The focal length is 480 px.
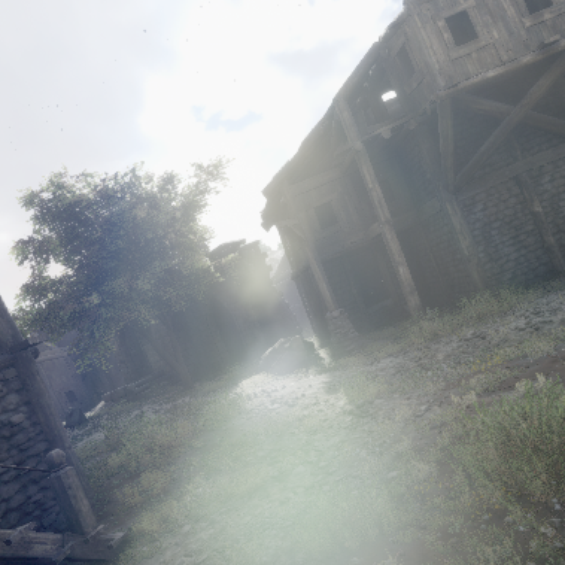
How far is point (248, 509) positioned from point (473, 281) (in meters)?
12.3

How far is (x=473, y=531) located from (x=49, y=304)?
1890 cm

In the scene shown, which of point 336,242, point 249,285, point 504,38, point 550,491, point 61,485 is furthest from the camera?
point 249,285

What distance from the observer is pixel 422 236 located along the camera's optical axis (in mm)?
19390

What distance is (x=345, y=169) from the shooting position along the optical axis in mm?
18503

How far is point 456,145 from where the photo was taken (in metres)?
16.8

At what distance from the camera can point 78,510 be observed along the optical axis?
21.9ft

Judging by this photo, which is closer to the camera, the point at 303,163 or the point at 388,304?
the point at 303,163

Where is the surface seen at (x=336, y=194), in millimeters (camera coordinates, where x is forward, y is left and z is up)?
(19081, -2071, 3351)

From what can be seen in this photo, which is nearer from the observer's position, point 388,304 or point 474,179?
point 474,179

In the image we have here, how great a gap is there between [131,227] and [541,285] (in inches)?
622

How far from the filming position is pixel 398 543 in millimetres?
4516

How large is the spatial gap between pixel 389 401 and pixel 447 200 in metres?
9.31

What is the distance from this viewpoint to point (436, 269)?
19.2 metres

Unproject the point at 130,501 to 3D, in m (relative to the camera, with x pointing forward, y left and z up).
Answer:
(8.68, 2.90, -4.20)

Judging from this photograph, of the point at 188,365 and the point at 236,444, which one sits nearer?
the point at 236,444

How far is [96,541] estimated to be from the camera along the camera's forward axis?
6692mm

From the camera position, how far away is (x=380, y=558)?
14.6ft

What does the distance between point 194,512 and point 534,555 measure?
5126mm

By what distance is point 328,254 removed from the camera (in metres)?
18.9

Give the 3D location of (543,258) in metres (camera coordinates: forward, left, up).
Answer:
(16.46, -8.74, 0.73)

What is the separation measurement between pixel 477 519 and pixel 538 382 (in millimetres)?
3699

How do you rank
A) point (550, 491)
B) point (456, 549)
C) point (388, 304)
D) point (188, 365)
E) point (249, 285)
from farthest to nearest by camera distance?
point (188, 365)
point (249, 285)
point (388, 304)
point (550, 491)
point (456, 549)
